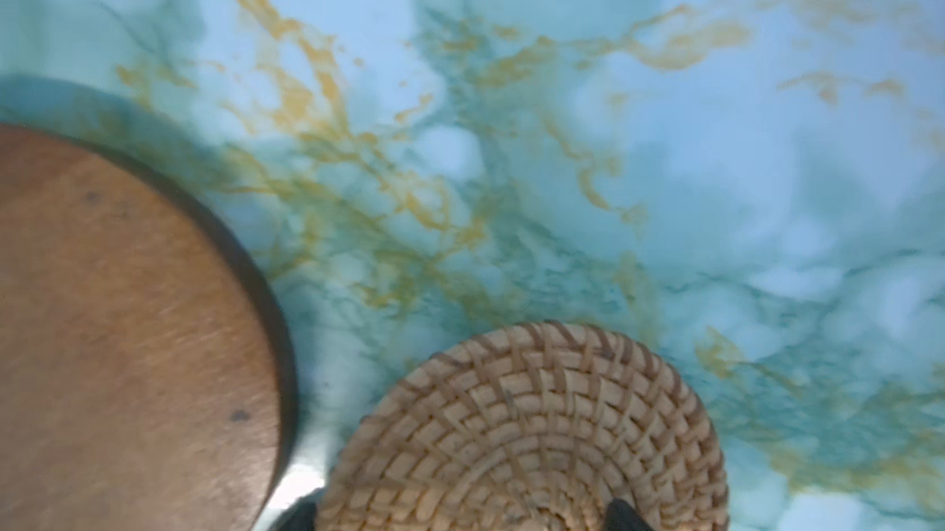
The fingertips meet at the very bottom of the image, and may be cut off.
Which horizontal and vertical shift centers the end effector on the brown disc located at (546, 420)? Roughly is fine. 1 in right, 1 in up
